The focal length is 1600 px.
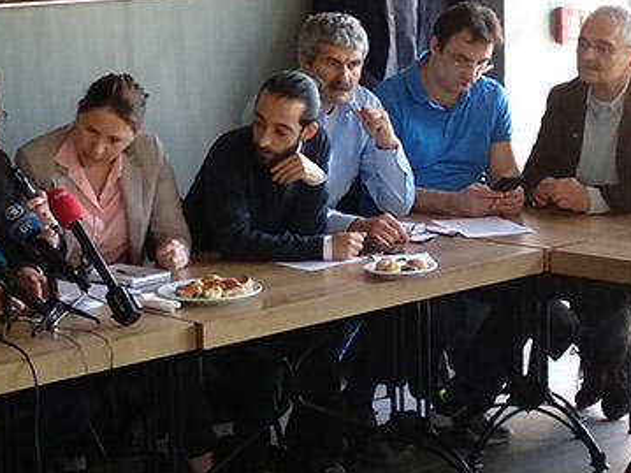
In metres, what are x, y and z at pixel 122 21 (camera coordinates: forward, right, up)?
(5.37, -0.65, 0.72)

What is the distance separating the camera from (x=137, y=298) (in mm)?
3654

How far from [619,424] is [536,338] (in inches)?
26.0

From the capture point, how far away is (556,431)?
4.98 m

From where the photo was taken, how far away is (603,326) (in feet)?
15.9

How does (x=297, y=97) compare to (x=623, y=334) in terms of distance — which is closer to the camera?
(x=297, y=97)

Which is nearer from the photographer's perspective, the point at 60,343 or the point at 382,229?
the point at 60,343

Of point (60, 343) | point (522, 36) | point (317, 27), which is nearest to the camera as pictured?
point (60, 343)

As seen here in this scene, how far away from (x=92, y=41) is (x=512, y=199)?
5.06ft

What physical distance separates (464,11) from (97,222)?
131cm

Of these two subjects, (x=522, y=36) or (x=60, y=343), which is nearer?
(x=60, y=343)

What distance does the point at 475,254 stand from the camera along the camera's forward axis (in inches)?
166

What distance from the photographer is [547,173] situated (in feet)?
16.2

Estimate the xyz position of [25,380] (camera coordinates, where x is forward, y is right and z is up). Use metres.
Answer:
(3.20, -0.58, -0.29)

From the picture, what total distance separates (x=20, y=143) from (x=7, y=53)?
293 millimetres

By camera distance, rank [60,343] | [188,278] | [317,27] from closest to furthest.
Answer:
[60,343], [188,278], [317,27]

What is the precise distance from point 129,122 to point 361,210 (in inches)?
39.3

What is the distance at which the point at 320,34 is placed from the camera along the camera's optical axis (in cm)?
462

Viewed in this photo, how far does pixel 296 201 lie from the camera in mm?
4304

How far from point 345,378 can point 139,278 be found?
121 cm

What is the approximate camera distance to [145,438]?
4315 millimetres

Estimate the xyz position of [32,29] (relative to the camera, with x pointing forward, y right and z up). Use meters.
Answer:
(5.16, -0.91, 0.67)

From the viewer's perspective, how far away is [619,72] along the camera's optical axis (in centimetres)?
474
